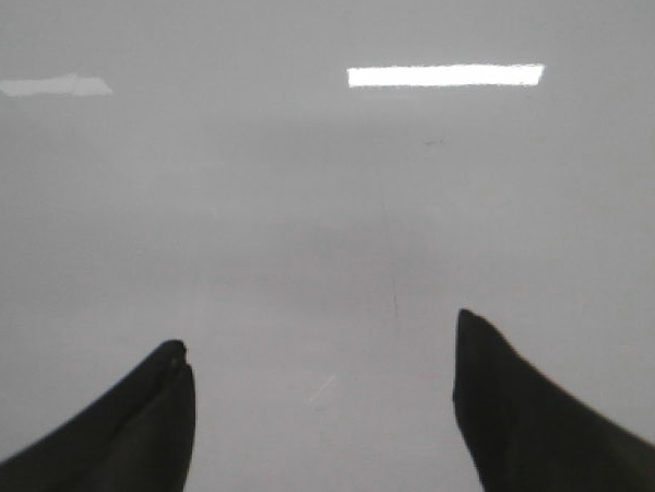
Q: What is the depth value of pixel column 21, row 416? (in inches) A rough figure will do.
A: 15 inches
Q: depth of pixel column 644, row 433
(in inches) A rough figure will do.
A: 13 inches
Q: Work out how far pixel column 12, row 409 is from pixel column 543, row 258. (in inches) A rough figure will do.
A: 15 inches
Q: camera to pixel column 543, row 258 distance pls
(in inches) A rough figure will do.
A: 12 inches
Q: Based on this photo, what's the distance between pixel column 252, row 82 and pixel column 21, row 416? (in inches) A rough figure will do.
A: 11 inches
Q: How far does pixel column 252, row 82 lie from the point of view of this shot? (in inches) A rough figure will do.
A: 12 inches
Q: Tell me whether pixel column 72, row 129 is closer to the camera than pixel column 175, row 343.
A: No
Q: Checking: how far is pixel column 12, row 409 from my camera right now? (in inches) A rough figure will do.
A: 15 inches
